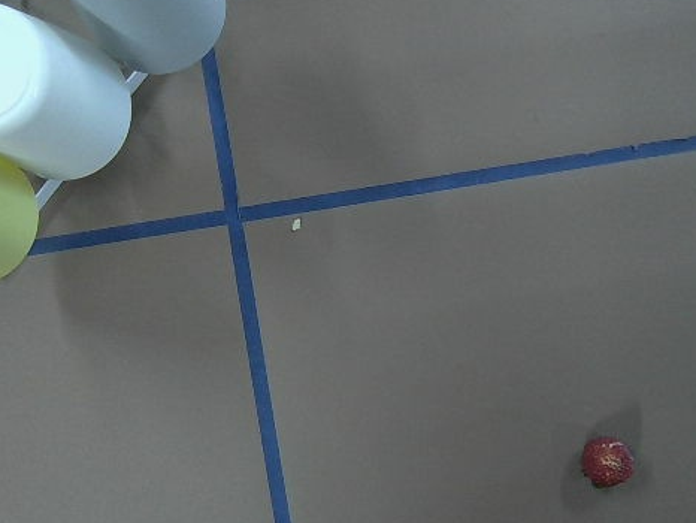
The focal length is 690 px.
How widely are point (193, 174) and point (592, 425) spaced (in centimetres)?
30.3

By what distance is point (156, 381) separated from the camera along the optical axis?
443mm

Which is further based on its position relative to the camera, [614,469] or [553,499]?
[553,499]

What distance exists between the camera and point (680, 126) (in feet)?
1.482

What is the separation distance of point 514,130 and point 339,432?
0.226 meters

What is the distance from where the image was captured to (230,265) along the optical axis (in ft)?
1.471

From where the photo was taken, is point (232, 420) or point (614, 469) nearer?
point (614, 469)

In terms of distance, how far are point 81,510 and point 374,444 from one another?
0.188 meters

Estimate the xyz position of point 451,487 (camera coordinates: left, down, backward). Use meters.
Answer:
(-0.066, 0.145, -0.435)

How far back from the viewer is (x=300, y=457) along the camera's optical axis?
43.8 cm

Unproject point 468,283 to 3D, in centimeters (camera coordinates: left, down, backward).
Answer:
(-7.8, 1.4, -44.6)

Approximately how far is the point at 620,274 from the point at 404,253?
0.142 metres

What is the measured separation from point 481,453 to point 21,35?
1.111 ft

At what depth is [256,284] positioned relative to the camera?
44.7cm

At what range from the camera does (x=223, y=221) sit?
0.451 metres

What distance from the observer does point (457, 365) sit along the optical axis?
441 millimetres

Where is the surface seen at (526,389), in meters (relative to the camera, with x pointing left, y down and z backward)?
(-0.115, 0.082, -0.440)

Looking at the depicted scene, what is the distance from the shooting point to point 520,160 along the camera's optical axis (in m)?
0.451

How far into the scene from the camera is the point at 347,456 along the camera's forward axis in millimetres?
438

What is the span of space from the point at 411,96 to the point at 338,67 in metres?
0.051

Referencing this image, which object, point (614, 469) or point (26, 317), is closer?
point (614, 469)
